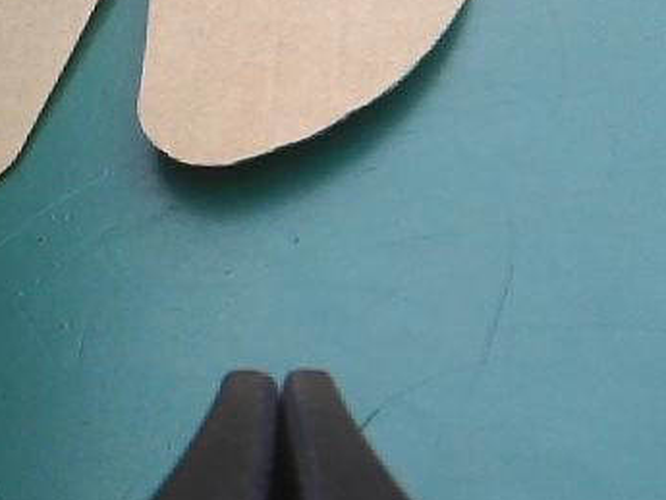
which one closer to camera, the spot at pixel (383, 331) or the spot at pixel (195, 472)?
spot at pixel (195, 472)
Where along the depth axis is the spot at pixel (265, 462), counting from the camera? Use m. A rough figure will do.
0.10
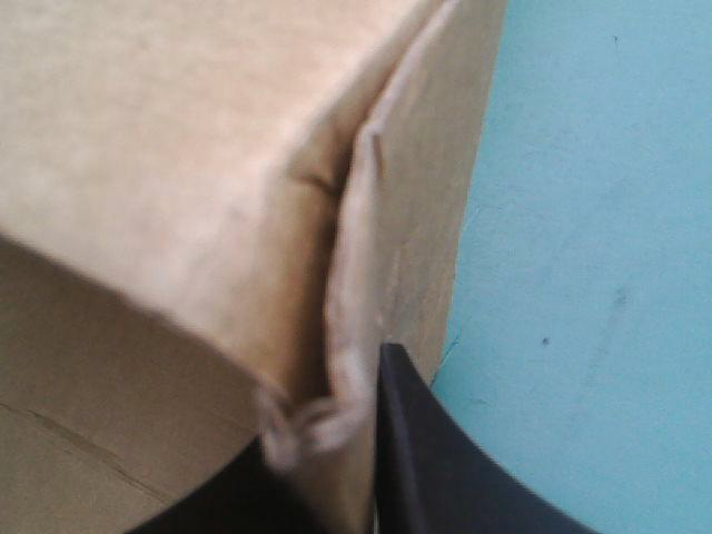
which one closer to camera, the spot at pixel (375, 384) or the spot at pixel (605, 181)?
spot at pixel (375, 384)
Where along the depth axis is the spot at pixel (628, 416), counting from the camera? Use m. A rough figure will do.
0.21
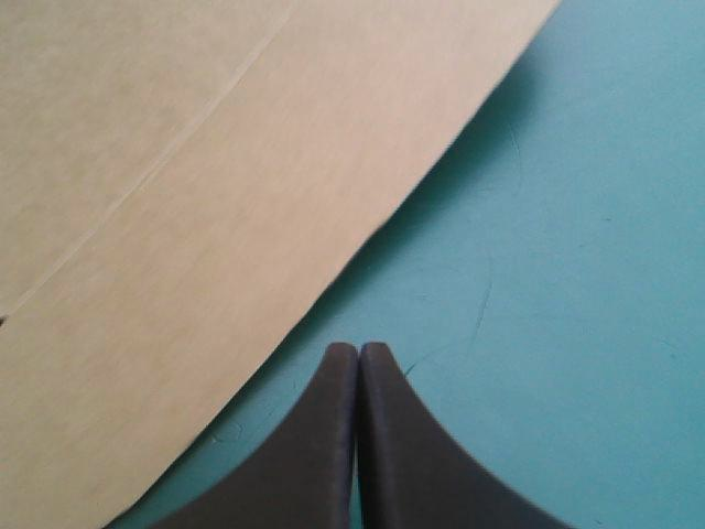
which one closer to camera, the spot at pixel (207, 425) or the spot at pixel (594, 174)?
spot at pixel (207, 425)
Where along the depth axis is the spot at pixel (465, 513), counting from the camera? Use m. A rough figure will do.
0.06
